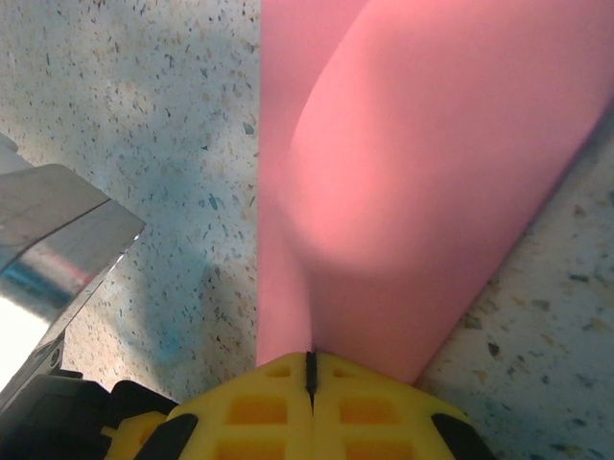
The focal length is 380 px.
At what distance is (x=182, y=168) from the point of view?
0.393 feet

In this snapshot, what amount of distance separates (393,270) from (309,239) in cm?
2.1

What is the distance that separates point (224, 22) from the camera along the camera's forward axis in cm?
9.6

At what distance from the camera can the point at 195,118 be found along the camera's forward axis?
0.364 ft

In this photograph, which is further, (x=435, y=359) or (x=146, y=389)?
(x=146, y=389)

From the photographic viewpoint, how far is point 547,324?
0.198 ft

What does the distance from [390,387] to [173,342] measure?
102 millimetres

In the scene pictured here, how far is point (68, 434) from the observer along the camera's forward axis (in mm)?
94

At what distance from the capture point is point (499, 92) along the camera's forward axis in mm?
57

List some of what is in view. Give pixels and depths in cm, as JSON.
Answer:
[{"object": "paper", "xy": [403, 172], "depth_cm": 6.8}]

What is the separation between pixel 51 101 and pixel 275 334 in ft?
0.563

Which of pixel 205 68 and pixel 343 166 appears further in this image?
pixel 205 68

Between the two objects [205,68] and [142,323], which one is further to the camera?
[142,323]

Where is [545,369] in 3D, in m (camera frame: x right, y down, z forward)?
(0.039, 0.023, 0.062)

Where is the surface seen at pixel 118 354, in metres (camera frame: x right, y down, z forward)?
(-0.095, 0.060, 0.186)

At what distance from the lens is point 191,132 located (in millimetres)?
113

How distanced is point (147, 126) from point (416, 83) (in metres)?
0.099

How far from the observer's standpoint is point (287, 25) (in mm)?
83
